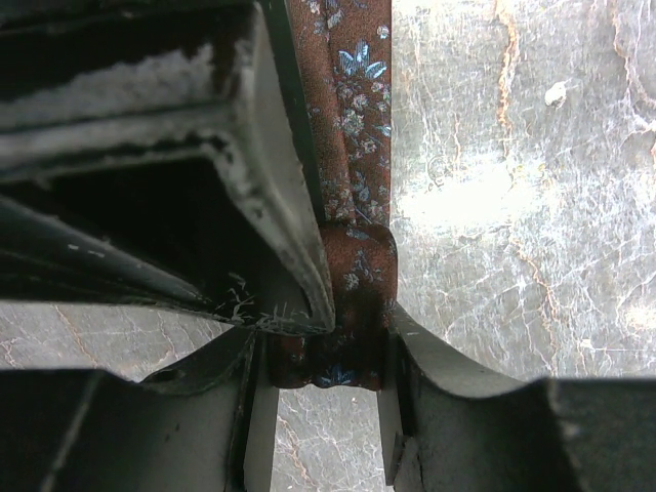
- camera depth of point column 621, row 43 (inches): 5
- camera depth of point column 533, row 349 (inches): 6
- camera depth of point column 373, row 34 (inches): 5
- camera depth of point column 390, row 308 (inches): 5
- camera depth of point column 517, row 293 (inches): 6
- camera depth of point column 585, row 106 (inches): 5
